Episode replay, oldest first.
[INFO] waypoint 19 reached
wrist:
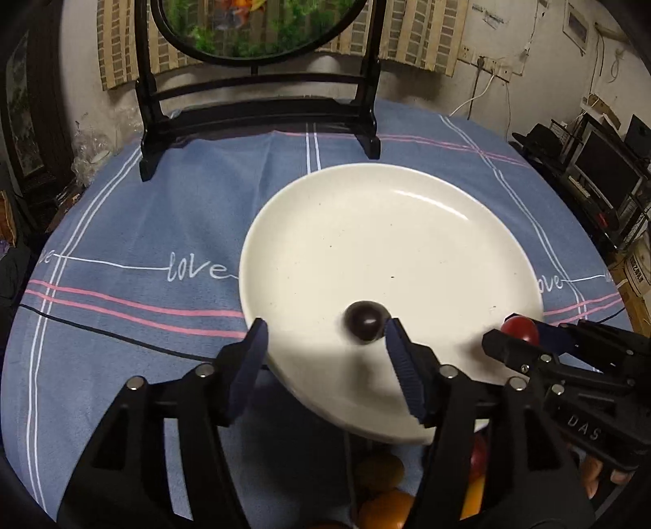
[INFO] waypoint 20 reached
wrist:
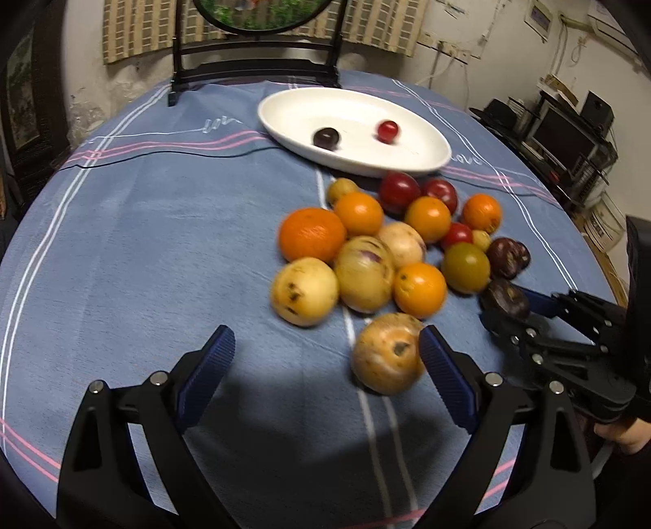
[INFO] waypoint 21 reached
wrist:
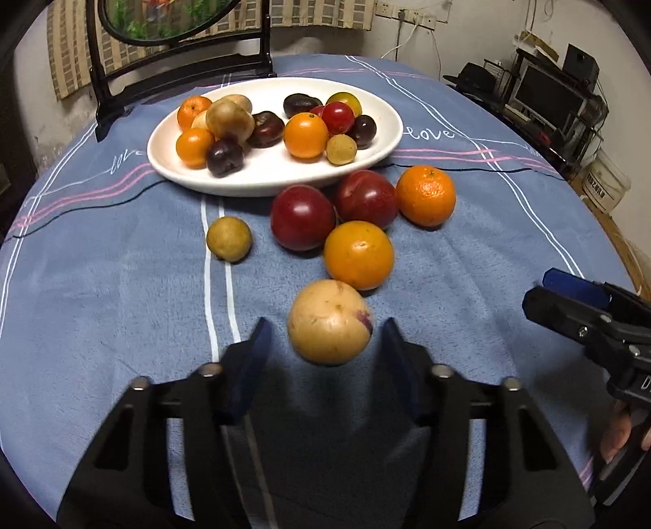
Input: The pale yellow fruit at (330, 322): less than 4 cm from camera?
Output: No.
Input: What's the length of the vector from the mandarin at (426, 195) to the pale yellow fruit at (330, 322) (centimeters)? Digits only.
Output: 10.8
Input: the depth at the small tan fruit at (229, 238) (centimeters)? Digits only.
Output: 13.4
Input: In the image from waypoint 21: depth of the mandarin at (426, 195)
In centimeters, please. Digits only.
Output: 15.5
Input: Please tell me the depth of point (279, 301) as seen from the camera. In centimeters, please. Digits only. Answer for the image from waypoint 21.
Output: 13.5
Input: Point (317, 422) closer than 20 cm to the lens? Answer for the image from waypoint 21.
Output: Yes.
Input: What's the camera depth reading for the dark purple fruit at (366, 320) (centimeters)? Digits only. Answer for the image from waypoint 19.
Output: 15.0
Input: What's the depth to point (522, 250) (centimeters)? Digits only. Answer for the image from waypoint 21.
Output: 16.8
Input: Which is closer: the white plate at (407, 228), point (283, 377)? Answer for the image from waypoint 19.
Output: point (283, 377)
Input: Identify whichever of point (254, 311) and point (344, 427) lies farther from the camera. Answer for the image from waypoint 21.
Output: point (254, 311)
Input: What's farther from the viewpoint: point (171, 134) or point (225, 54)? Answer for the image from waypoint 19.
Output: point (171, 134)
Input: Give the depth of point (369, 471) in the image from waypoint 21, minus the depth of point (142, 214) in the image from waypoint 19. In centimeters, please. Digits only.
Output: -14.5
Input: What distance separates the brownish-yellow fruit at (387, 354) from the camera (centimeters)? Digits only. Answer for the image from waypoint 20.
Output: 11.3
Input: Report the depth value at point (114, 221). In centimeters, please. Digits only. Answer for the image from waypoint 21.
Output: 15.8
